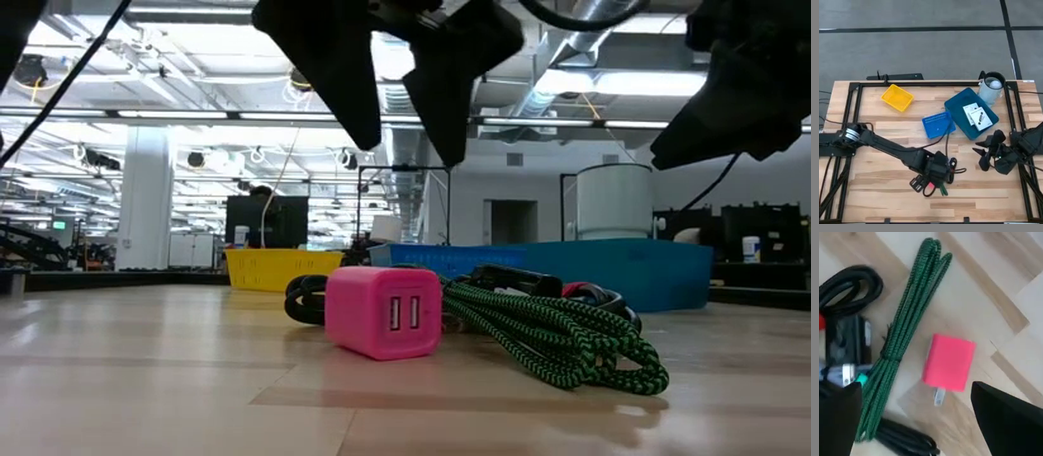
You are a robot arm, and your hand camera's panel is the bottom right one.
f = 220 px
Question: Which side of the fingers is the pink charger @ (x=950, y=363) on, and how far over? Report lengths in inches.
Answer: right 1.1 in

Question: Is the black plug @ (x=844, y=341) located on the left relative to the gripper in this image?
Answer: yes

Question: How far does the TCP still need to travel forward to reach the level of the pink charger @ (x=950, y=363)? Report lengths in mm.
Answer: 51 mm

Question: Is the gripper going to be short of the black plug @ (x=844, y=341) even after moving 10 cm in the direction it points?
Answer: no

